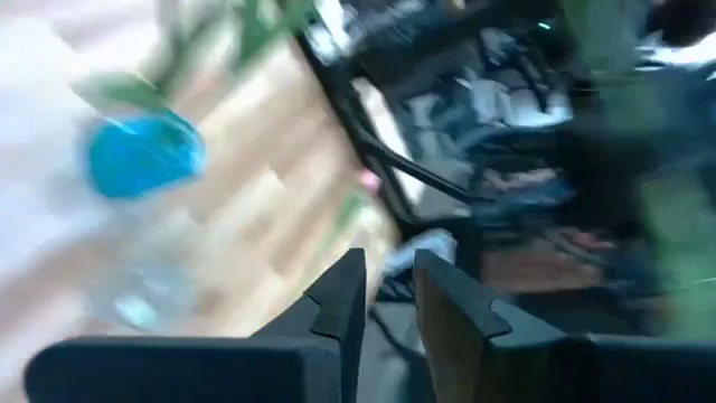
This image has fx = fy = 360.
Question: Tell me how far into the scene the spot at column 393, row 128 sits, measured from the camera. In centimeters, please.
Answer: 83.0cm.

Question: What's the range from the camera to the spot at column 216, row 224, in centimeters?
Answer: 45.3cm.

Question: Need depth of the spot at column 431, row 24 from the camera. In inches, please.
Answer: 21.1in.

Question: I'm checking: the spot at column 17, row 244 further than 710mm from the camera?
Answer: No.

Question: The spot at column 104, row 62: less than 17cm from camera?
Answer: No.

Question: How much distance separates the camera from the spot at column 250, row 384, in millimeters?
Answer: 35mm.

